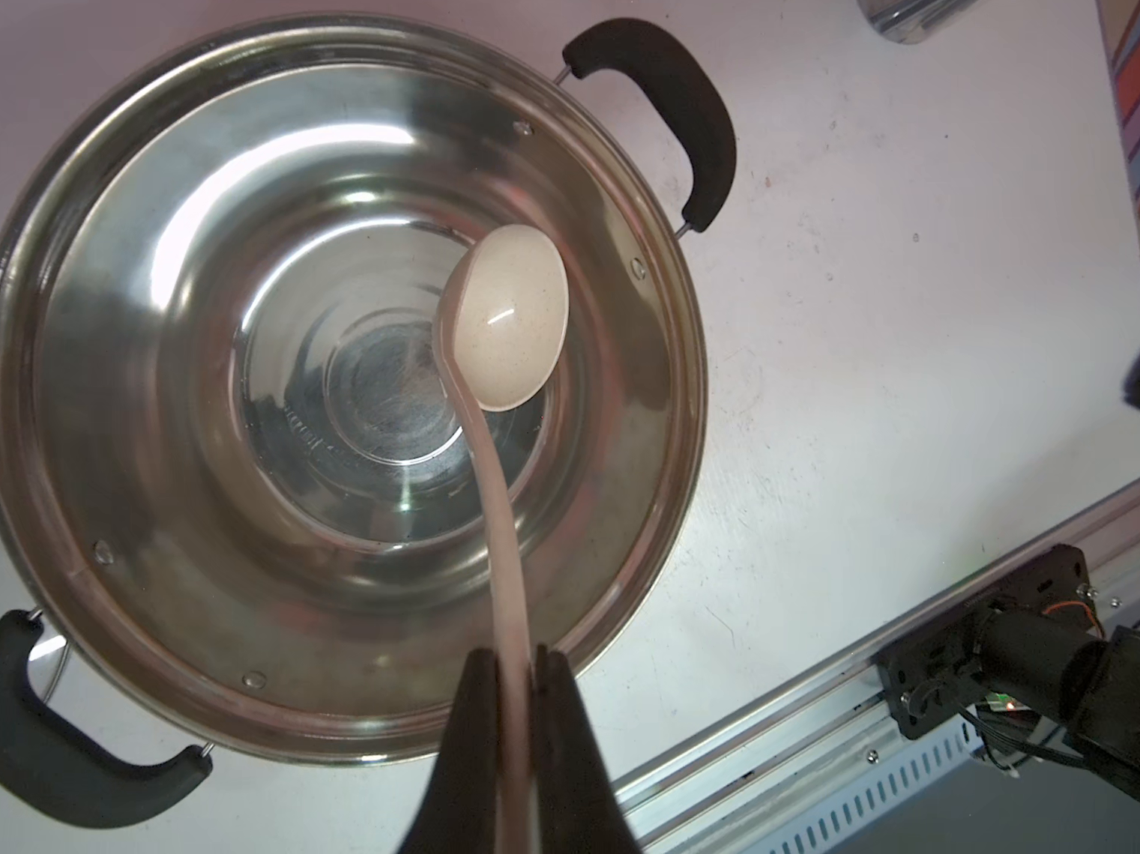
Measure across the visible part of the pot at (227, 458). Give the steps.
True size ≈ 25.2 cm
Edge pixels: (335, 762), (362, 16)
Apparent size = √((362 - 335)² + (762 - 16)²) = 746 px
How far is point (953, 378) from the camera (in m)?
0.382
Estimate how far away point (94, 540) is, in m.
0.188
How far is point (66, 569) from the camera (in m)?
0.177
